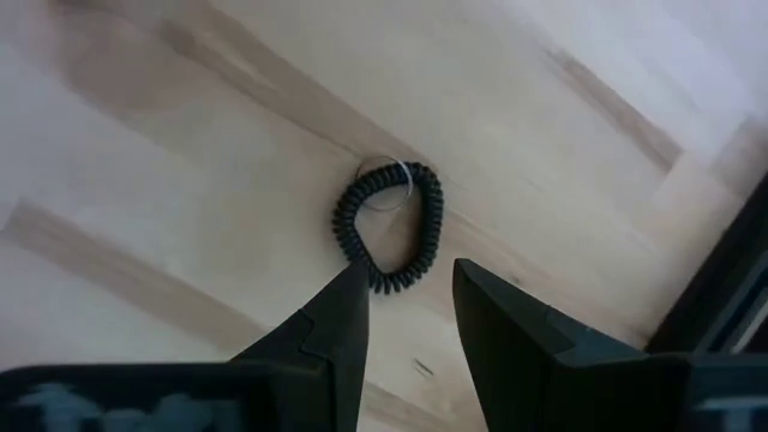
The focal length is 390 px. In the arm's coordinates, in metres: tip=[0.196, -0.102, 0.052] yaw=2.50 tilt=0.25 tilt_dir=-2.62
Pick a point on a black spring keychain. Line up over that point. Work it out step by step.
Black spring keychain: at (409, 174)
Where the gripper would land: (390, 236)
Gap right in the picture ≈ 0.007 m
Gap up in the picture ≈ 0.027 m
Picture right, in the arm's axes = (cos(yaw), sin(yaw)) = (cos(2.50), sin(2.50)) = (-0.801, 0.598)
Picture up, in the arm's axes = (-sin(yaw), cos(yaw)) = (-0.598, -0.801)
Move = gap right × picture right + gap up × picture up = 0.007 × (-0.801, 0.598) + 0.027 × (-0.598, -0.801) = (-0.022, -0.017) m
Goal = tip + move = (0.196, -0.102) + (-0.022, -0.017) = (0.174, -0.119) m
Length of the move = √((-0.022)² + (-0.017)²) = 0.028 m
Lined up before the move (within 0.02 m)? 0.028 ≥ 0.02, so no
